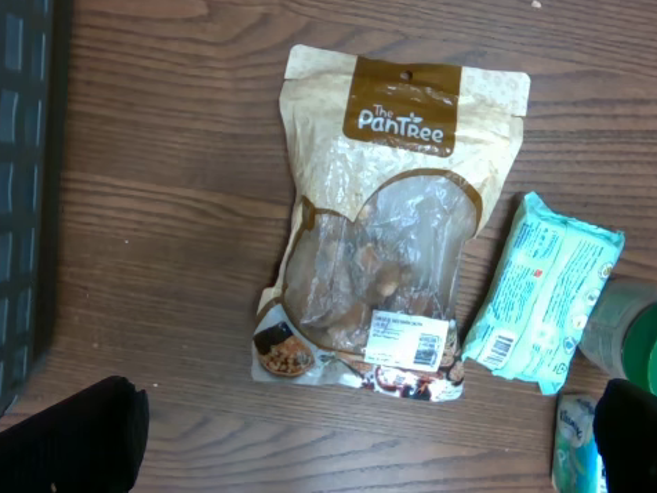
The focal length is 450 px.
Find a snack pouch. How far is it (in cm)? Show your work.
Position in the image: (405, 131)
Endpoints: (367, 387), (408, 65)
Apparent size = √((408 − 367)² + (387 − 65)²) = 325 px
Actual size ≈ 21.4 cm
Depth = focal length × actual size ÷ apparent size = 450 × 21.4 ÷ 325 = 29.6 cm
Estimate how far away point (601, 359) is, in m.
0.29
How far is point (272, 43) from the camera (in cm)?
29.7
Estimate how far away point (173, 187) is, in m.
0.31
